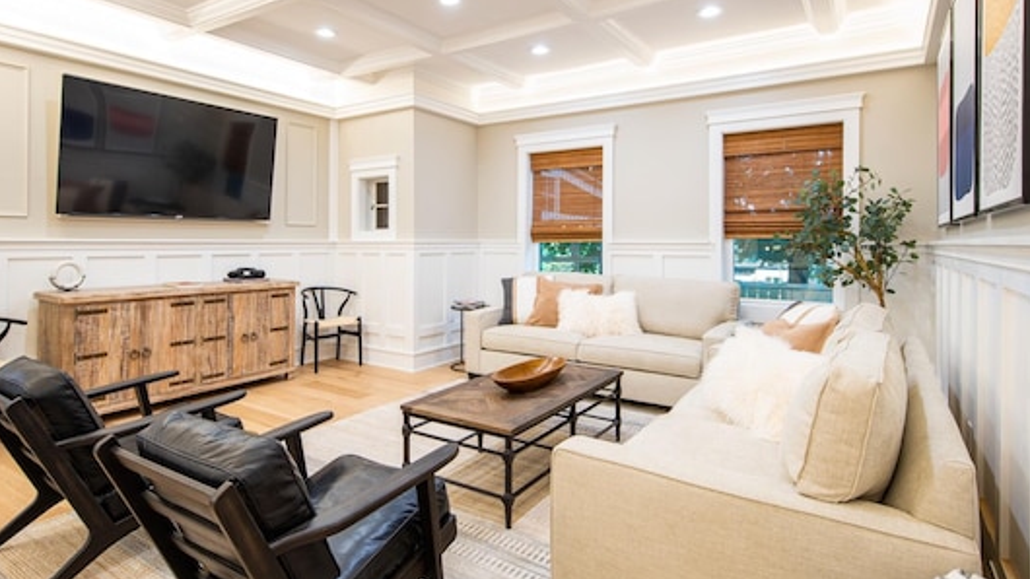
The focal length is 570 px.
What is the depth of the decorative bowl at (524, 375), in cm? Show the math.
Edges: (495, 384), (565, 361)
Physical size ≈ 38.7 cm
Size in pixels = sqrt((565 - 495)^2 + (384 - 361)^2) = 74 px
Depth = focal length * physical size / size in pixels = 570 * 38.7 / 74 = 298.1 cm
